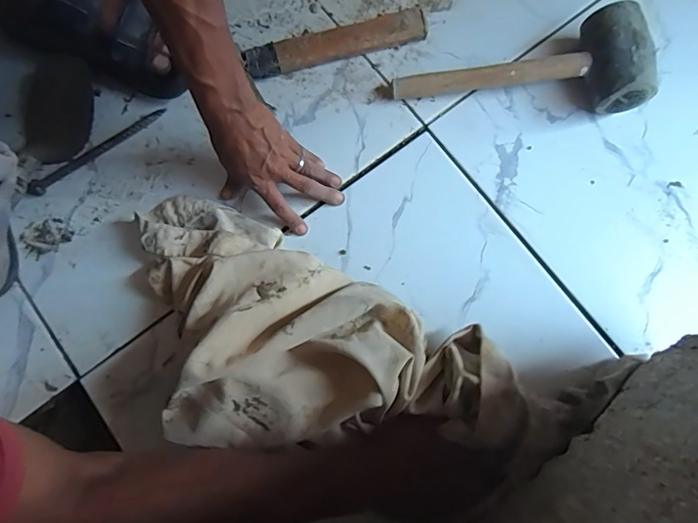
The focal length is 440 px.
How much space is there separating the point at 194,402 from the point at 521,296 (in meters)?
0.369

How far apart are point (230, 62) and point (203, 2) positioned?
5.5cm

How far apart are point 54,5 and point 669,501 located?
713 mm

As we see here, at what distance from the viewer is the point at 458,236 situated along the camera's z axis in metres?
0.514

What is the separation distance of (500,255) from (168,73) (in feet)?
1.485

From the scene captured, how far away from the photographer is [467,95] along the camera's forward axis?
546 millimetres

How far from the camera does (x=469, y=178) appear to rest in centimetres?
52.8

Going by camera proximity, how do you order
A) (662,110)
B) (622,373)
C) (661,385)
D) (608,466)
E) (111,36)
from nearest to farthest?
(608,466), (661,385), (622,373), (111,36), (662,110)

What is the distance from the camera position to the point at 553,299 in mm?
500

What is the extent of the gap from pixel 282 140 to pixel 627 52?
39.0 centimetres

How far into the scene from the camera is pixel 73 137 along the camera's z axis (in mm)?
543

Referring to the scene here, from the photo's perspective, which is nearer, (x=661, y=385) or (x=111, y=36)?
(x=661, y=385)

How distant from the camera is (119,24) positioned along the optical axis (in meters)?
0.503

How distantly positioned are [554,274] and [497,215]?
94 mm

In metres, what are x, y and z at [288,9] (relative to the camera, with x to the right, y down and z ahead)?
(-0.079, -0.331, 0.573)

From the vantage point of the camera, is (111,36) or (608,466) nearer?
(608,466)

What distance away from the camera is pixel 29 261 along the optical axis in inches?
20.24

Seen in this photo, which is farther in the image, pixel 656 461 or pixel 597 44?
pixel 597 44

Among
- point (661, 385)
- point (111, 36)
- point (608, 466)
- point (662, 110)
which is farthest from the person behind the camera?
point (662, 110)

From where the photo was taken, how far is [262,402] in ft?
1.359

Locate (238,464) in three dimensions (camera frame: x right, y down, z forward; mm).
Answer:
(-96, 175, 376)

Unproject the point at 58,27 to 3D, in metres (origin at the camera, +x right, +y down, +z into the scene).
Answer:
(-0.327, -0.263, 0.490)

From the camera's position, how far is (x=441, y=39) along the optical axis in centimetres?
56.2
